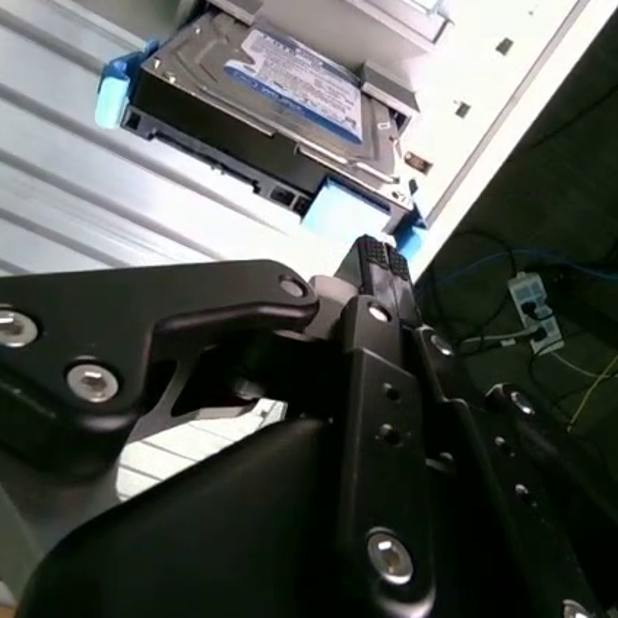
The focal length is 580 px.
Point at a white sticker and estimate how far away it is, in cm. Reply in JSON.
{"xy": [287, 70], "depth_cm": 24.9}
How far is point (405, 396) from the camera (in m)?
0.10
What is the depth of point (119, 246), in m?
0.39
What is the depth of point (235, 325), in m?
0.10
